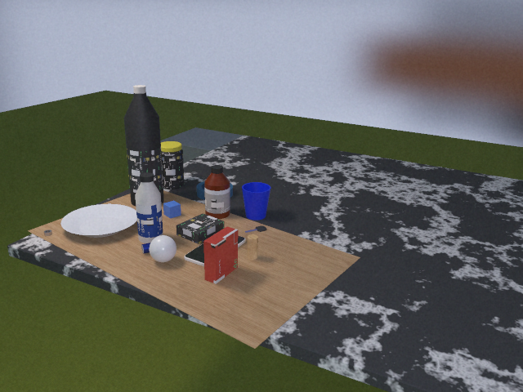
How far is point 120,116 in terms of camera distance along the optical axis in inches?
222.53

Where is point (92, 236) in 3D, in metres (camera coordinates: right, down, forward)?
(-0.386, 0.092, 1.128)

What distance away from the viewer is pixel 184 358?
1.95m

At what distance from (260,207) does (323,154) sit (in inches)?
24.14

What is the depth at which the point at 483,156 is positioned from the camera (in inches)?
178.54

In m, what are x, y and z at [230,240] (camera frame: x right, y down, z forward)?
(-0.062, 0.088, 0.980)

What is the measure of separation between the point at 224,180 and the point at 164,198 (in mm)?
227

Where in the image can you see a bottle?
(148, 209)

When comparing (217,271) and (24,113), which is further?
(24,113)

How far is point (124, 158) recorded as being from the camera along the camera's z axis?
423.2 centimetres

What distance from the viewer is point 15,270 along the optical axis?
252.0 centimetres

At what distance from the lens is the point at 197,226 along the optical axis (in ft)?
3.76

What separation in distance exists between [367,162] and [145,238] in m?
0.89

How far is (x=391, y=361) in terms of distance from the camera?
778mm

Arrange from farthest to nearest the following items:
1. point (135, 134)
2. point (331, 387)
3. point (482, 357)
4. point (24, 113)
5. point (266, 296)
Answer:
point (24, 113) → point (331, 387) → point (135, 134) → point (266, 296) → point (482, 357)

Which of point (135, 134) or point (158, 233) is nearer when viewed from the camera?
point (158, 233)

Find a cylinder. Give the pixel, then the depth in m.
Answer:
(252, 247), 1.052 m

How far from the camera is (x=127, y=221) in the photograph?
1204mm

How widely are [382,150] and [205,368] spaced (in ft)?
10.62
